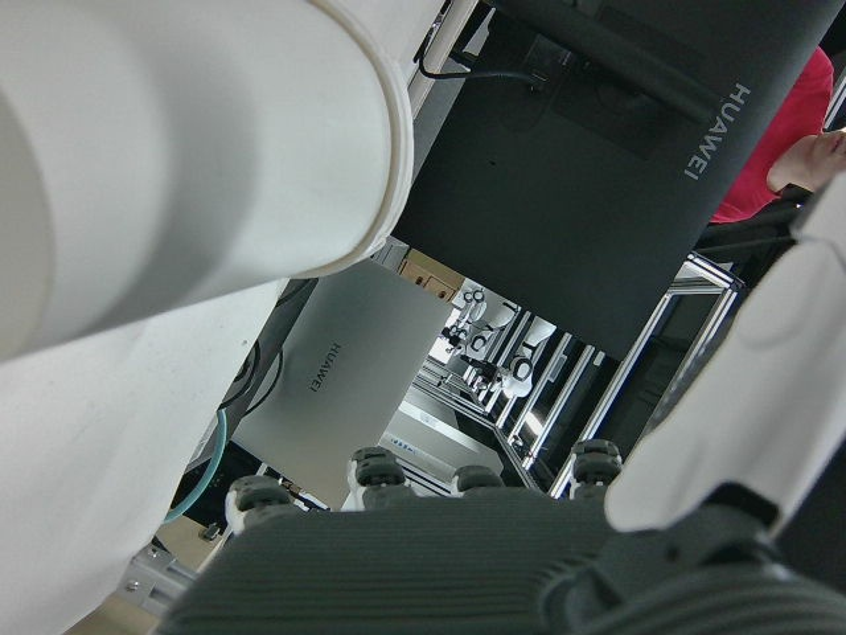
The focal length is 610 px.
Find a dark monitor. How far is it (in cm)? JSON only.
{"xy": [569, 195], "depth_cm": 68.2}
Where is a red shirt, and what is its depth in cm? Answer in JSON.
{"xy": [800, 118], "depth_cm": 135.4}
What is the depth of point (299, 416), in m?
0.819
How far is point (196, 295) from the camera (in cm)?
18.7
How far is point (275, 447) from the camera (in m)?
0.825
